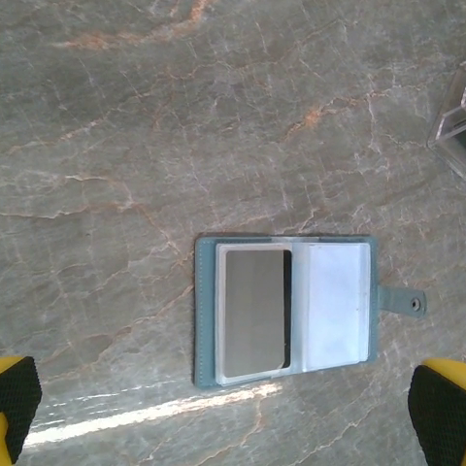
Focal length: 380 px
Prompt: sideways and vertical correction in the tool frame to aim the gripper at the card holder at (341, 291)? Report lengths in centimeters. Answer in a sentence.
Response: You'd move 9.1 centimetres to the right and 9.8 centimetres down.

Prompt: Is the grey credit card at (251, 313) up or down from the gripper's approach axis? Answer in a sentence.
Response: It's down.

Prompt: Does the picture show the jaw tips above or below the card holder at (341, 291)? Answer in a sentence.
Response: The jaw tips appear below the card holder at (341, 291) in the picture.

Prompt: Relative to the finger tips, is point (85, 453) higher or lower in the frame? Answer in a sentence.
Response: Point (85, 453) is lower in the frame.

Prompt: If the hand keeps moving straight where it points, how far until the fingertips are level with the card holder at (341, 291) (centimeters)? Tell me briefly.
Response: Roughly 18.0 centimetres ahead of the tips.

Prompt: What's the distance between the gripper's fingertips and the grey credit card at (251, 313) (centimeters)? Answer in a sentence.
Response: I'd put it at 17.5 centimetres.

